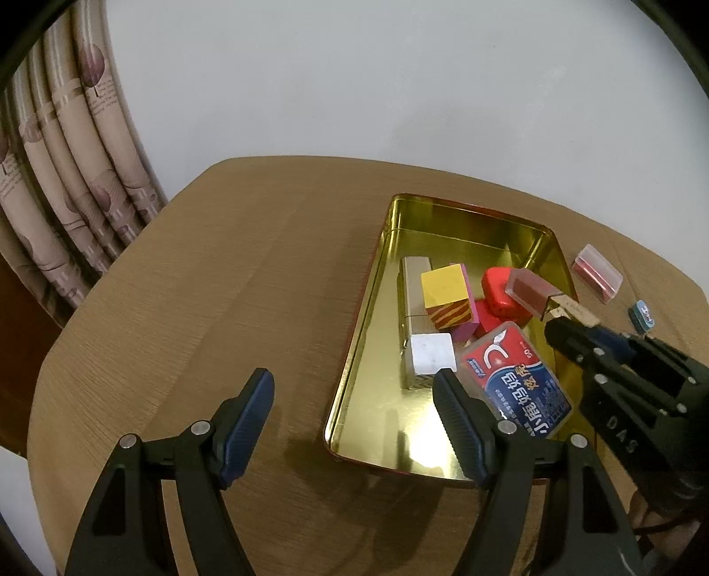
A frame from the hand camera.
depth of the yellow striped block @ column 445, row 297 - 0.179m.
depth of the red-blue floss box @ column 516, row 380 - 0.153m.
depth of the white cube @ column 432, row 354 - 0.176m.
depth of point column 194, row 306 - 0.239m.
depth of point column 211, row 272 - 0.264m.
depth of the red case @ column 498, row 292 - 0.197m.
